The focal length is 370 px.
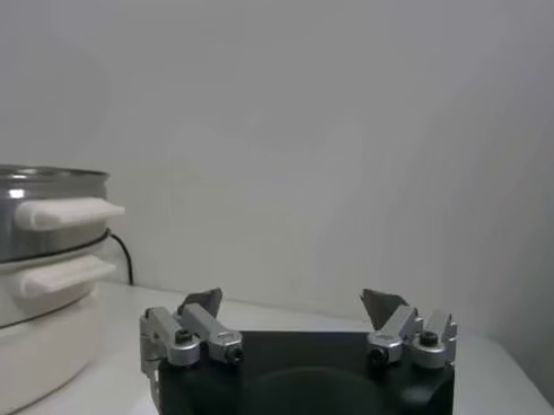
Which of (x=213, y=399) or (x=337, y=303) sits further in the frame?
(x=337, y=303)

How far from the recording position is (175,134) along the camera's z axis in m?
0.65

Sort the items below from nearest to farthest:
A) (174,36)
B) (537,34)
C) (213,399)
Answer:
(213,399) → (537,34) → (174,36)

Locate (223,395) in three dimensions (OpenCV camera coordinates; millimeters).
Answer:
(-18, 65, 126)

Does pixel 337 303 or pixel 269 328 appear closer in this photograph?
pixel 269 328

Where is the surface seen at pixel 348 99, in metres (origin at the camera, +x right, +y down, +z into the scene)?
(0.110, -0.167, 0.575)

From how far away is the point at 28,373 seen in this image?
33.5 centimetres

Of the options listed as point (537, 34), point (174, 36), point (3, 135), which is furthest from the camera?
point (3, 135)

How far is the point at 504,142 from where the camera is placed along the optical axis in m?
0.53

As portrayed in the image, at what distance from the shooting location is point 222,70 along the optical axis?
61.9 centimetres

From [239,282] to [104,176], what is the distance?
31.6 cm

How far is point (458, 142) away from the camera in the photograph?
54.4 cm

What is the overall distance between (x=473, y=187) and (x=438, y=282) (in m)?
0.15

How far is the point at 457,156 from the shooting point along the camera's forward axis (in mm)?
546

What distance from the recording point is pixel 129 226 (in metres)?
0.69

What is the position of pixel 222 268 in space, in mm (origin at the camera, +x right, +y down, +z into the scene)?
(-96, 109, 653)

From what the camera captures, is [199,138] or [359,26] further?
[199,138]

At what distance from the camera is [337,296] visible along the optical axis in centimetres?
61.0

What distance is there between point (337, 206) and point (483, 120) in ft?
0.81

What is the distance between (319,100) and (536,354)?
1.673ft

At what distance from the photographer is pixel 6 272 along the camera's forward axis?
308mm

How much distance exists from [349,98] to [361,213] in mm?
181

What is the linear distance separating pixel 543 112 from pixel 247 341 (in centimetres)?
55.8
